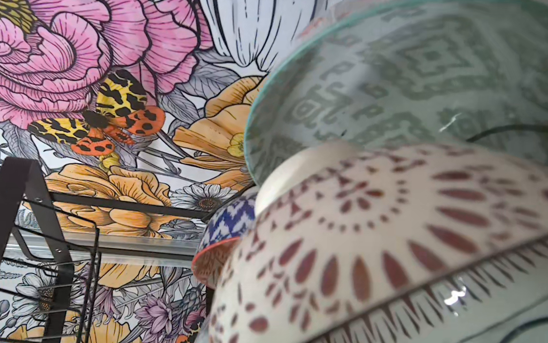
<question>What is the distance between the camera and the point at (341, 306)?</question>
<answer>6.3 cm</answer>
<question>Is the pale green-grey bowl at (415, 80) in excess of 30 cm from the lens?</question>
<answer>No</answer>
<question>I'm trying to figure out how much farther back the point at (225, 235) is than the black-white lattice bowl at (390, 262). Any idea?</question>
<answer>13.8 cm</answer>
